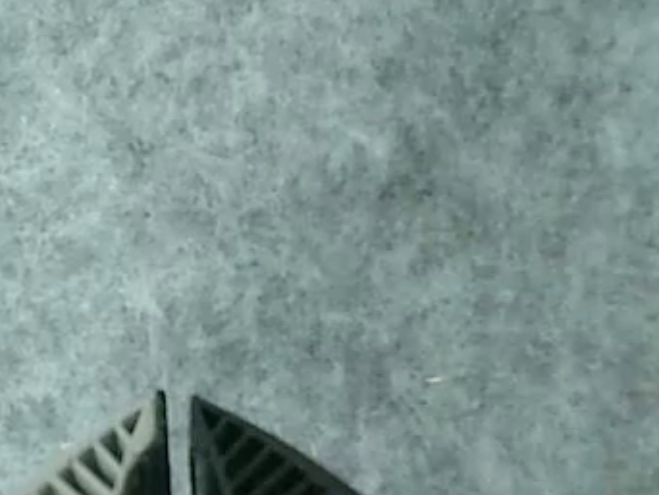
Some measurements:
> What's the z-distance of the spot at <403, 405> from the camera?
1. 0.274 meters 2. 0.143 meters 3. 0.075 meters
2
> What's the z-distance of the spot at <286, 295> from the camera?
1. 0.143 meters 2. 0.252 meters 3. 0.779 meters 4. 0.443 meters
1
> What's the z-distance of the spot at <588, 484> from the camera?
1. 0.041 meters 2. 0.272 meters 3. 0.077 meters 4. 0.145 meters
4
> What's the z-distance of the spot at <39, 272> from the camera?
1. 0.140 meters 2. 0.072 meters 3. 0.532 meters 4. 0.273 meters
1
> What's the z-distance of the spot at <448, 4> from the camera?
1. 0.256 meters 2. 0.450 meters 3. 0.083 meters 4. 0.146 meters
4
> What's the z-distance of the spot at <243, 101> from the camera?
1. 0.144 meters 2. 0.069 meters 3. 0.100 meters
1
